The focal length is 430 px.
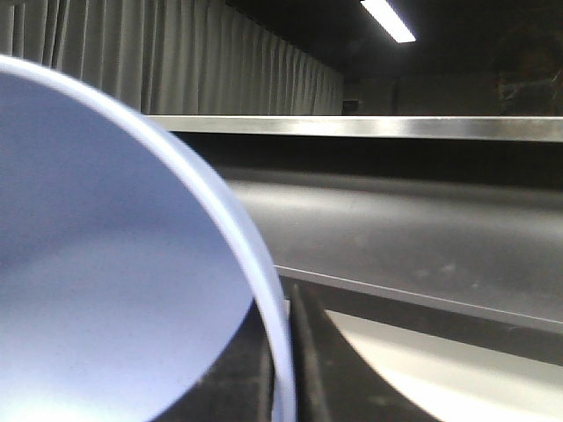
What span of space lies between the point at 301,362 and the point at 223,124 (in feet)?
0.977

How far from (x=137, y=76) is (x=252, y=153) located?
1814 millimetres

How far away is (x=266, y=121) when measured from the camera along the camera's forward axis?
0.334 meters

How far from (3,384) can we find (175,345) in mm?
60

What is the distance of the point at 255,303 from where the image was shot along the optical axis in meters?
0.103

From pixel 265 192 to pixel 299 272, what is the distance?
88mm

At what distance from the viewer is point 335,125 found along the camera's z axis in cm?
31.1

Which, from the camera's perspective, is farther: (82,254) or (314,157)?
(314,157)

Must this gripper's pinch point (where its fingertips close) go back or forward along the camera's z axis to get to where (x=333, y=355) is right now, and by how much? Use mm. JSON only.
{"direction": "back", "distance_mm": 38}

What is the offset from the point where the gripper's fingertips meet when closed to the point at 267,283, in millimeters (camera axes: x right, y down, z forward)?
(-4, -15, -28)

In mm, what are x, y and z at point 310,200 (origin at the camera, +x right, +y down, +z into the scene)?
(21, -2, 356)

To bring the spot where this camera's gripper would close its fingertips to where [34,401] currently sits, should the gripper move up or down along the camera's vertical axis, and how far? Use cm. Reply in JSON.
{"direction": "down", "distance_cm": 3.6}

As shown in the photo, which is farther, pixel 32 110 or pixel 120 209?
pixel 120 209

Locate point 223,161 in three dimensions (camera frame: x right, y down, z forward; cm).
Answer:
(-5.8, -3.8, 40.5)

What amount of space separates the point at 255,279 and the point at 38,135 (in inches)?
3.19

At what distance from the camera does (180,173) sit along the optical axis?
0.281ft

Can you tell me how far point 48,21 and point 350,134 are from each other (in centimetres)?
180.8

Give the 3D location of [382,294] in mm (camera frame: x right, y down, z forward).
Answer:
(65, 62, 289)

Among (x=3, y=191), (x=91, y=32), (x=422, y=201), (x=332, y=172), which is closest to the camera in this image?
(x=3, y=191)

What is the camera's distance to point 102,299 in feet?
0.490

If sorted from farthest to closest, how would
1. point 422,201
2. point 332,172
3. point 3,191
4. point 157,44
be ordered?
point 157,44, point 332,172, point 422,201, point 3,191

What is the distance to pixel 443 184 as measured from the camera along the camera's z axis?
311 millimetres

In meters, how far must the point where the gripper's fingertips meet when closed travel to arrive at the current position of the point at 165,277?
0.048

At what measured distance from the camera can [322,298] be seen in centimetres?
31.5

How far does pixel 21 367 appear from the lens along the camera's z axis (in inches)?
5.83

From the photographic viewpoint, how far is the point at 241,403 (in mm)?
65

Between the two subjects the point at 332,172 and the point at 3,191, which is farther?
the point at 332,172
